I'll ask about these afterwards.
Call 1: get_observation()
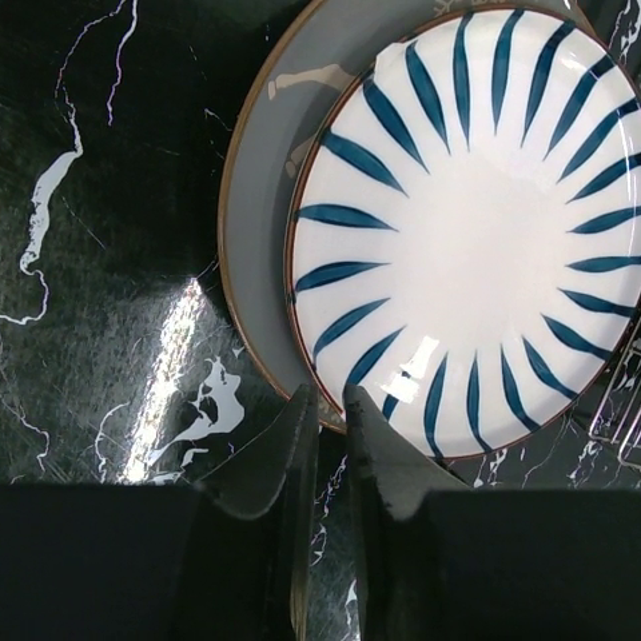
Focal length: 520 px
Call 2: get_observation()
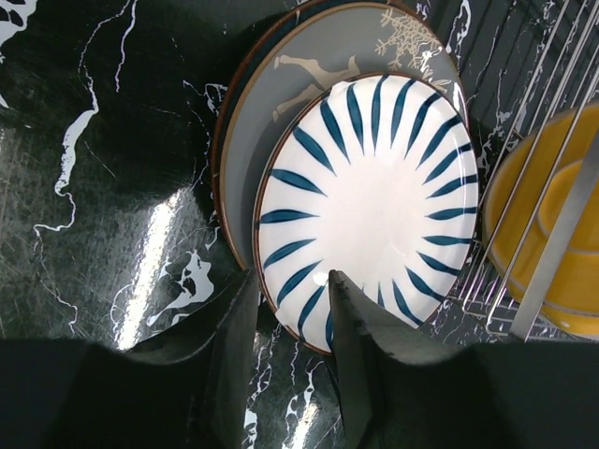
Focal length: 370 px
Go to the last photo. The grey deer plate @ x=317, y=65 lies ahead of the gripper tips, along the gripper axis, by 13.5 cm.
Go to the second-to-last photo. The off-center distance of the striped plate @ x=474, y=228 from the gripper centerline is 6.2 cm to the right.
